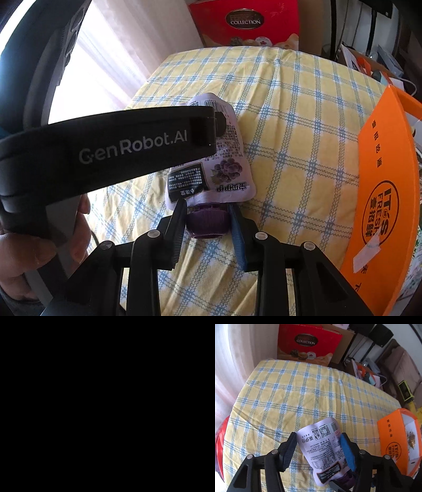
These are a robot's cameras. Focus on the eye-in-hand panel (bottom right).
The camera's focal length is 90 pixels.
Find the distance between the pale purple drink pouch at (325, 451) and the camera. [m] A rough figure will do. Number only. 0.11
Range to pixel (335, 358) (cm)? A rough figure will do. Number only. 54
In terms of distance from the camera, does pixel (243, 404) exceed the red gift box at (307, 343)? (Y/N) N
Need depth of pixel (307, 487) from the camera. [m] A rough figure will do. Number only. 0.10
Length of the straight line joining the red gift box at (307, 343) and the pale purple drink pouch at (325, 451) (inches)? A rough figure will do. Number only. 18
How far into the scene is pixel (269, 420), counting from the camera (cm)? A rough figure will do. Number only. 13
